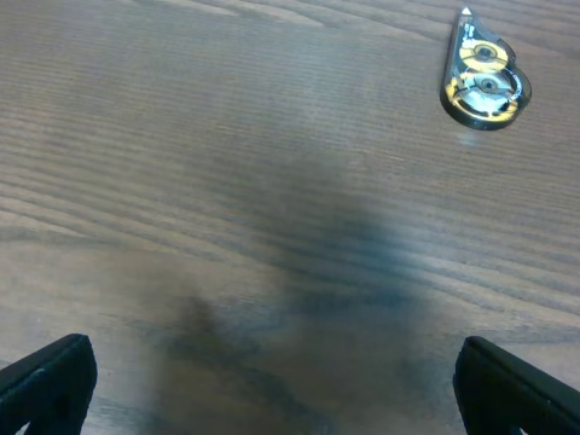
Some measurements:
1. What distance separates the point at [541, 173] from the camera? A rough figure will do.
roughly 22 centimeters
2. Along the viewing direction, how far away is the point at [268, 62]? A rough figure will do.
roughly 25 centimeters
3. What's the depth to the point at [302, 212]? A rough figure will do.
roughly 20 centimeters
4. Depth to the point at [537, 284], please. A rough figure will do.
roughly 19 centimeters
5. Tell me how far into the scene the point at [463, 293] sits, measured from the camera. A rough figure will do.
roughly 19 centimeters
6. Say the depth of the point at [376, 276]. A rough figure will do.
roughly 19 centimeters
7. need distance the point at [16, 244] to the point at [463, 293]
A rough figure will do.
roughly 22 centimeters
